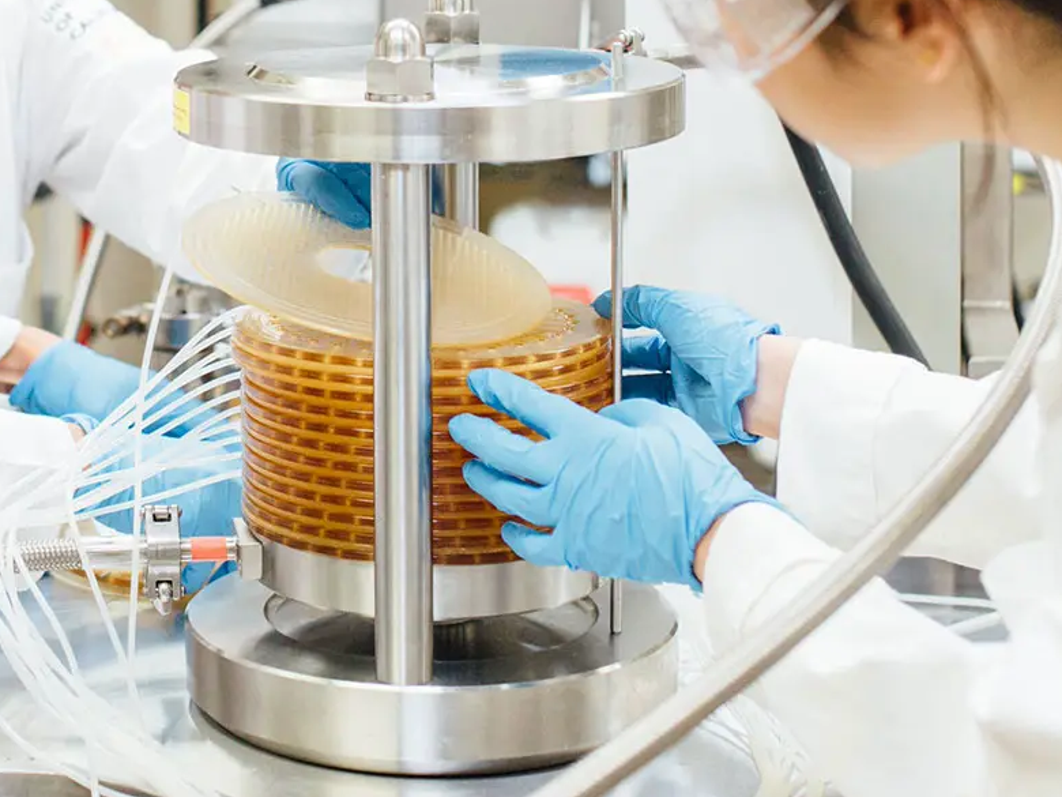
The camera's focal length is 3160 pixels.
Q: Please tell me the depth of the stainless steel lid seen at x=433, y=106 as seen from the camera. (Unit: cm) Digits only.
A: 165.7
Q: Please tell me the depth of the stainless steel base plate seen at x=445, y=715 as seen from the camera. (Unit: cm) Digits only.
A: 172.0
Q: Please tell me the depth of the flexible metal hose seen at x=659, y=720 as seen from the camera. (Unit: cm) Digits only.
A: 145.4
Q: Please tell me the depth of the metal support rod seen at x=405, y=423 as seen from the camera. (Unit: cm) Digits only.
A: 169.1
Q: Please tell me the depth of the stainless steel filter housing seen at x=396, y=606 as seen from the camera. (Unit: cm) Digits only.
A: 171.8
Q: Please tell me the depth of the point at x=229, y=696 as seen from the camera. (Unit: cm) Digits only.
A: 178.4
